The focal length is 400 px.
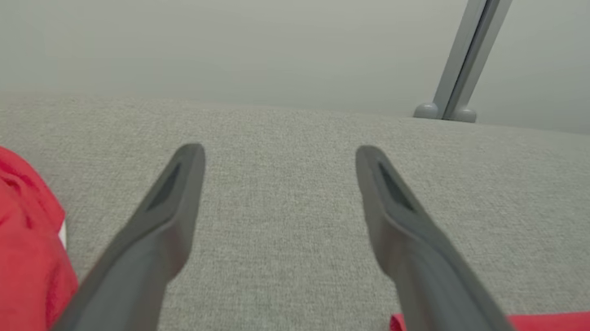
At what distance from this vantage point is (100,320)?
0.207 feet

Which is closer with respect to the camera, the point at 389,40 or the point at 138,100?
the point at 138,100

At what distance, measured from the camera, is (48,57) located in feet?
2.12

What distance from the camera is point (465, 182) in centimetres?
30.7

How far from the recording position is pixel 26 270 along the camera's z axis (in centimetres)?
17.7

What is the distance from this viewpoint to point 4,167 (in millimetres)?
241

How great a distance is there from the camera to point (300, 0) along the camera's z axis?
591 millimetres

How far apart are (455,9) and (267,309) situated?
1.870 ft

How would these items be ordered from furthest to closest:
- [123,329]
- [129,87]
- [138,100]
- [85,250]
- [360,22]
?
[129,87], [360,22], [138,100], [85,250], [123,329]

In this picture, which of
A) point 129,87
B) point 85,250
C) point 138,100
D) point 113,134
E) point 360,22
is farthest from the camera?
point 129,87

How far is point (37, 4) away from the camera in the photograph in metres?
0.59

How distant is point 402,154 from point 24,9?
621 millimetres

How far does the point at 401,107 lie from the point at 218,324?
0.58 meters

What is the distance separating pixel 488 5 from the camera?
2.000 feet

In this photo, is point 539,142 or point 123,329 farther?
point 539,142

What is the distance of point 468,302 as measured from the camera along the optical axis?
0.07m

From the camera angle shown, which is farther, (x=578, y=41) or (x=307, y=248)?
(x=578, y=41)

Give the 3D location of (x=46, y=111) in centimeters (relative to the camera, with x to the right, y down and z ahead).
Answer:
(-22.0, -4.7, 34.7)

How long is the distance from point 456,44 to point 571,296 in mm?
503

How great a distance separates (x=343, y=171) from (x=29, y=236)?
0.20 metres

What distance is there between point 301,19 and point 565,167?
414 millimetres

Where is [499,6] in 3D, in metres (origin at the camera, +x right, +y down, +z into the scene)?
(0.316, -0.247, 0.600)

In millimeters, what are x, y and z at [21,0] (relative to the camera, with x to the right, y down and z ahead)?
(-424, -255, 588)
